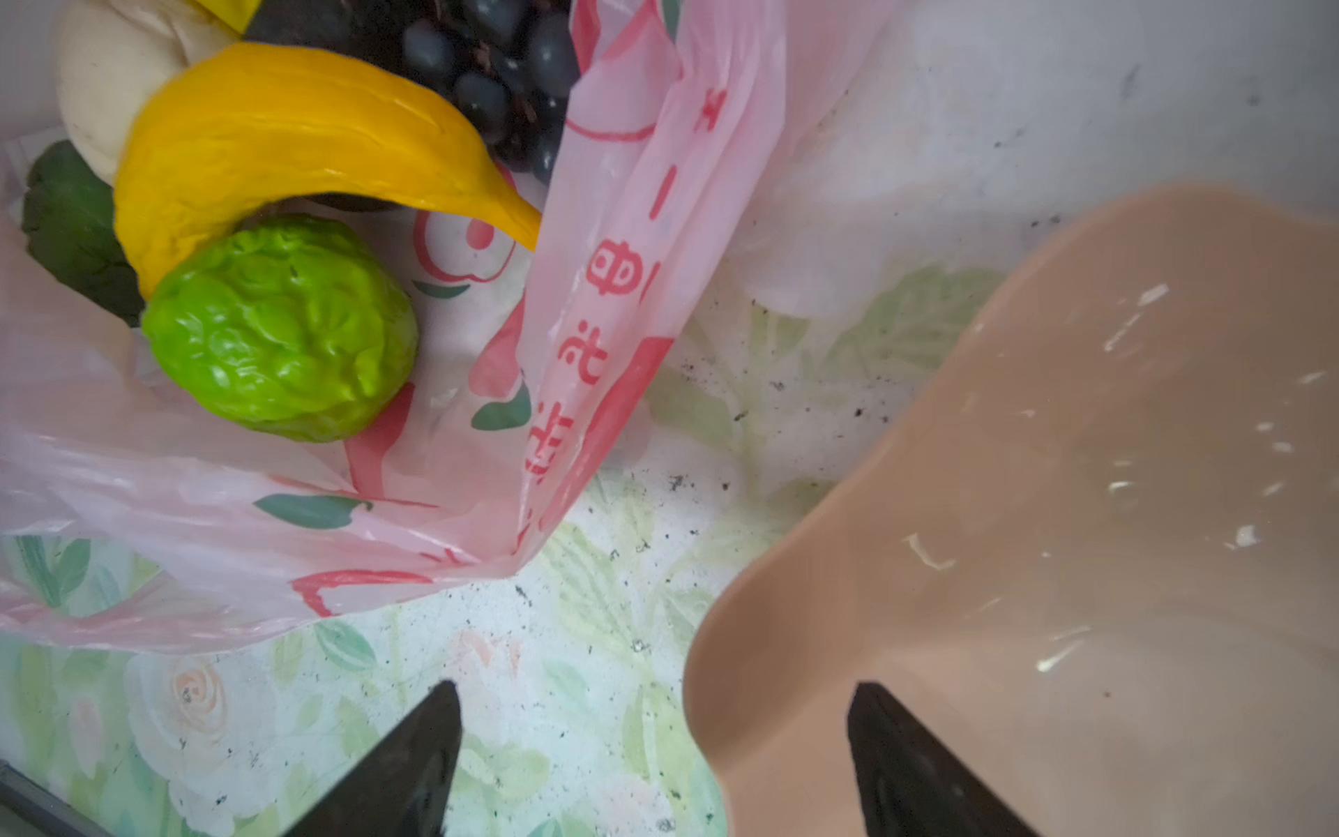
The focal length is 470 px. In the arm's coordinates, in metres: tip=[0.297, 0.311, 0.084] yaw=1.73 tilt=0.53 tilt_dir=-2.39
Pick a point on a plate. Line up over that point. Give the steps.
Plate: pixel (1086, 508)
Going straight down, the gripper lands at: (715, 591)
Gap right in the picture ≈ 0.093 m
Gap up in the picture ≈ 0.036 m
Picture right, in the arm's axes = (cos(yaw), sin(yaw)) = (cos(1.73), sin(1.73)) = (-0.159, 0.987)
Picture up, in the arm's axes = (-sin(yaw), cos(yaw)) = (-0.987, -0.159)
Move = gap right × picture right + gap up × picture up = 0.093 × (-0.159, 0.987) + 0.036 × (-0.987, -0.159) = (-0.050, 0.086) m
New position = tip + move = (0.297, 0.311) + (-0.050, 0.086) = (0.247, 0.397) m
Length of the move = √((-0.050)² + 0.086²) = 0.099 m
Lined up to begin with (within 0.02 m)? 0.099 ≥ 0.02, so no
